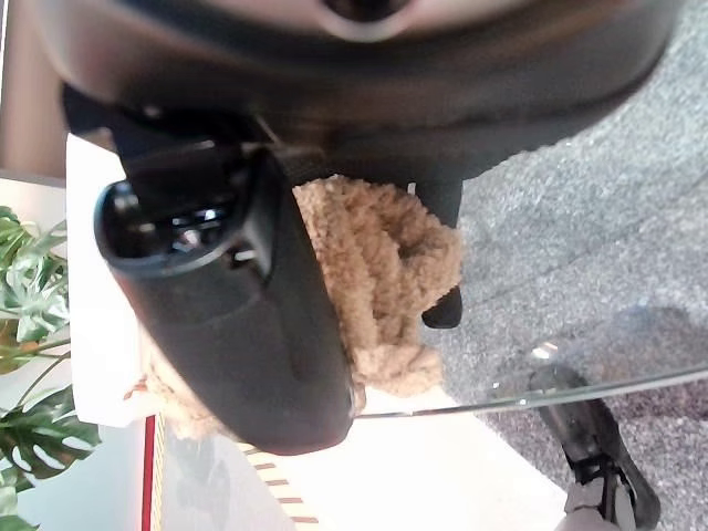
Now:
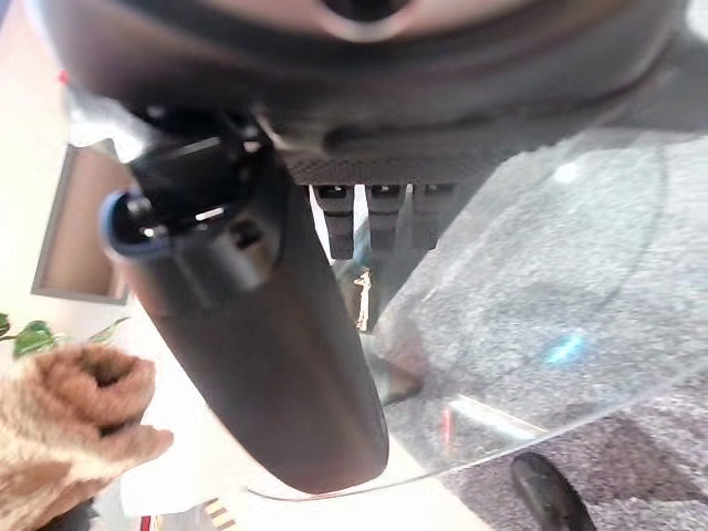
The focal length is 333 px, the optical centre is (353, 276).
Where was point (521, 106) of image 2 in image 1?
on the gripper
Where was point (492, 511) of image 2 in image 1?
[501, 420]
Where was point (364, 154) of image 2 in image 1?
on the gripper
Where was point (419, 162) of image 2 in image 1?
on the gripper
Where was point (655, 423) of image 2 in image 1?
out of view
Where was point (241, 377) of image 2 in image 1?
on the gripper
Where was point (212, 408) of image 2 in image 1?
moved
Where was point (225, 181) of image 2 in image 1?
on the gripper
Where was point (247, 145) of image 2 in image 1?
on the gripper
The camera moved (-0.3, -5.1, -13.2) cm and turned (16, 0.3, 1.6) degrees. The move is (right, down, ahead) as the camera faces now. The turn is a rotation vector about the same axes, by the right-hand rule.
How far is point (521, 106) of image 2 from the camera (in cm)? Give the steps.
In image 1: it moves with the camera, so can't triangulate
Depth by eye ~ 5.2 cm
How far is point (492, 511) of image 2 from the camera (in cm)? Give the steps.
In image 1: (501, 420)
Lens distortion: small
Corrected for the turn = (501, 420) rotated by (-16, -0.3, -1.6) degrees = (532, 543)
Disparity in x = 532 - 492 = 40 px
Pixels from centre = 532 - 353 = 179 px
Depth = (focal length * move right - pixels from centre * move ahead) / disparity = (333 * (-0.3) - 179 * (-13.2)) / 40 = (-99.9 - (-2362.8)) / 40 = 2262.9 / 40 = 56.6 cm
